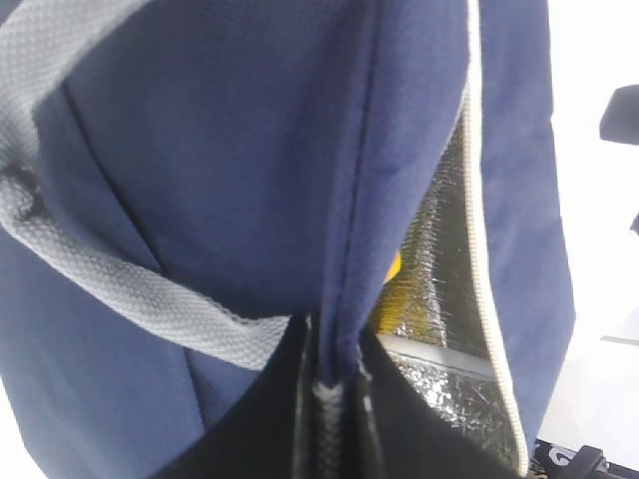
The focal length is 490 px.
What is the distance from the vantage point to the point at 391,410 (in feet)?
0.25

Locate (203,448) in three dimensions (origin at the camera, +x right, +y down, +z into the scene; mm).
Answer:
(-16, 31, 67)

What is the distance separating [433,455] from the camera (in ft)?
0.21

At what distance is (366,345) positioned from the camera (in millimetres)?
100

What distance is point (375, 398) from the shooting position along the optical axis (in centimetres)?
8.1

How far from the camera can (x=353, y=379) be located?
8.9cm

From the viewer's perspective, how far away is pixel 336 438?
0.09 metres

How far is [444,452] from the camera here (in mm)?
66

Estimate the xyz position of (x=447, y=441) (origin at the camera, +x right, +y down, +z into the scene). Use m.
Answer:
(0.018, 0.030, 0.069)

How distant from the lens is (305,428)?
0.257 feet

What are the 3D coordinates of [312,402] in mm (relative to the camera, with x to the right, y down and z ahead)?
(-1, 32, 88)

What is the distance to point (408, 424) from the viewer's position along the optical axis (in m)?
0.07
